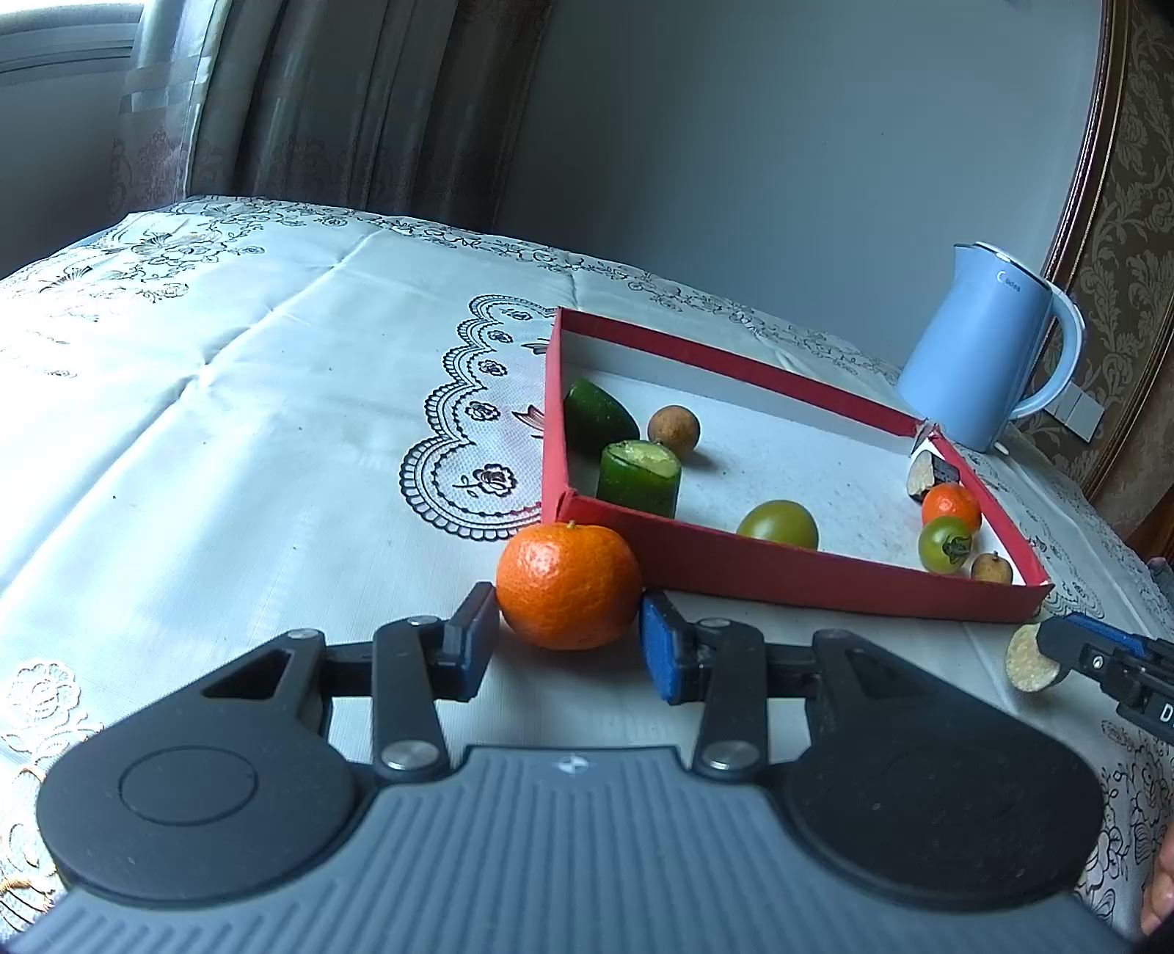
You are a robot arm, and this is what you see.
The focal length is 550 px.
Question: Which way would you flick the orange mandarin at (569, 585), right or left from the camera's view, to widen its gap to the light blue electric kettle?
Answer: left

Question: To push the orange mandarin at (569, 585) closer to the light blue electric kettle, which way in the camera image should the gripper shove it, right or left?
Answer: right

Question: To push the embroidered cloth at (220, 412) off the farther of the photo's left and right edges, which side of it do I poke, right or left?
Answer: left

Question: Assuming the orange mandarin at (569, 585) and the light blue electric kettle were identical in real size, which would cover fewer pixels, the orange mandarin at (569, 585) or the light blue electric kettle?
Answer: the light blue electric kettle

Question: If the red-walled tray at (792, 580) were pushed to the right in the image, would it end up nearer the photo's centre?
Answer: no

